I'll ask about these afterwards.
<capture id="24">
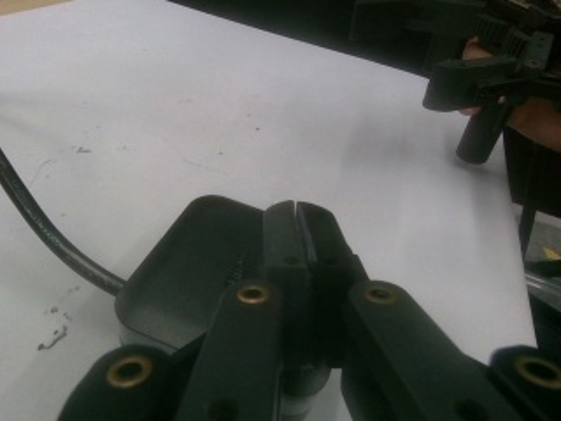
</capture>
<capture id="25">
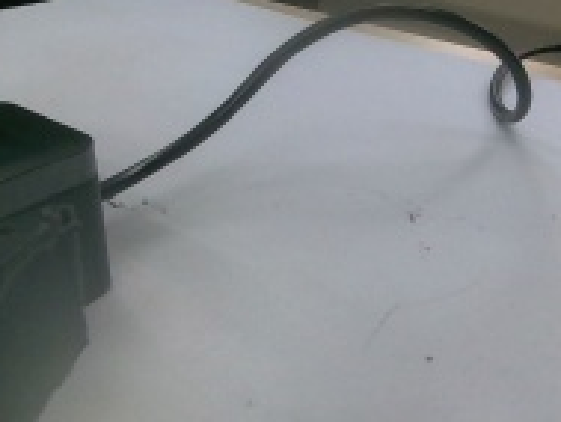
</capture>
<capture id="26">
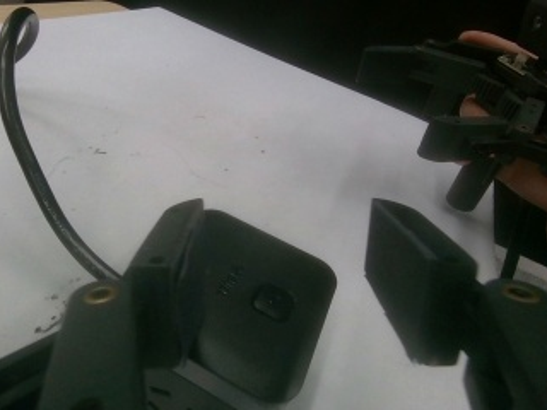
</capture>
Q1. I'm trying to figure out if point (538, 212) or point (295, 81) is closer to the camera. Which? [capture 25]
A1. point (538, 212)

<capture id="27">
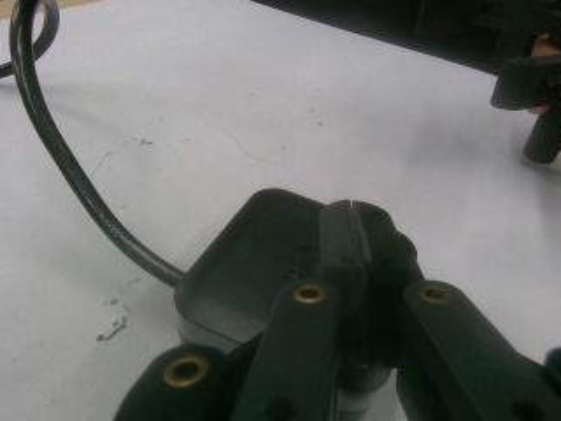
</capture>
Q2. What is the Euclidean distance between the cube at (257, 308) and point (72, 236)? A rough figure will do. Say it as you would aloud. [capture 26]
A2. nine centimetres

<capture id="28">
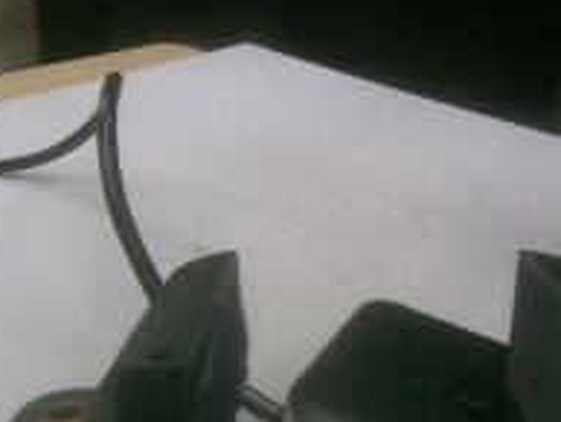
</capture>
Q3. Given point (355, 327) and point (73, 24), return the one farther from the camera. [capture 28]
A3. point (73, 24)

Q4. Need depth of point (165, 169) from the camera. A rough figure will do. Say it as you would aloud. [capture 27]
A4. twenty-three centimetres

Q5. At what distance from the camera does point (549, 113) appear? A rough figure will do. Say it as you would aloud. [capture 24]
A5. twenty-six centimetres

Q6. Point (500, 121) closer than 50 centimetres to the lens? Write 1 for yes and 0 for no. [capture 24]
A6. 1

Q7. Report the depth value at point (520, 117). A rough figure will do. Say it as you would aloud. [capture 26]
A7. twenty centimetres

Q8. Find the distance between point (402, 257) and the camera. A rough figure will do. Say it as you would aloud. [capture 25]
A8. twenty-five centimetres

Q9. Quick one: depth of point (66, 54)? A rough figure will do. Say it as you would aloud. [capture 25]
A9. forty-seven centimetres

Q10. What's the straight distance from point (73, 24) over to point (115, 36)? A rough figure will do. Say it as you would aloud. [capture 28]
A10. ten centimetres

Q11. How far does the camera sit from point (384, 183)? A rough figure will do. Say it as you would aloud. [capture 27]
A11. twenty-four centimetres

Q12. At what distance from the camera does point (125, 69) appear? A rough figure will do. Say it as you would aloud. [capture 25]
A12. forty-four centimetres

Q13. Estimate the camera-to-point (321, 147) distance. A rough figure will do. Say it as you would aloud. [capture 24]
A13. twenty-nine centimetres

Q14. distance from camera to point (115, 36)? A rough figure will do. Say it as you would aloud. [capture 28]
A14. one hundred fifty-nine centimetres

